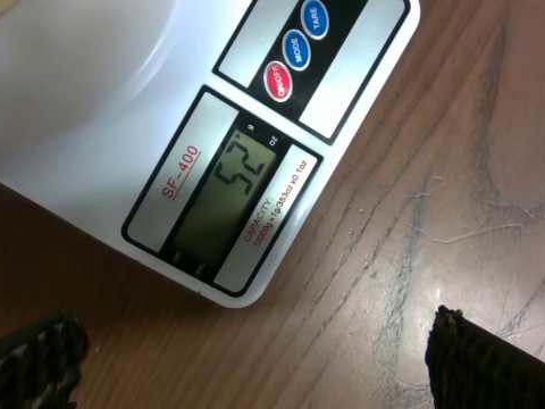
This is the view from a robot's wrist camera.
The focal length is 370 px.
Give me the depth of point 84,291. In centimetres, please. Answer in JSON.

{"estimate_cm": 16.5}

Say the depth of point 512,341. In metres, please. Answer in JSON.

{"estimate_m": 0.173}

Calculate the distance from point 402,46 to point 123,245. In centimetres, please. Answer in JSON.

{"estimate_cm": 13.9}

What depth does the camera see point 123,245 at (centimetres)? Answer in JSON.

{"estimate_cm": 14.3}

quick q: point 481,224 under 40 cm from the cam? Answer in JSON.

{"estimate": true}

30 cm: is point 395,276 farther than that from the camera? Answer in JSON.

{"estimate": false}

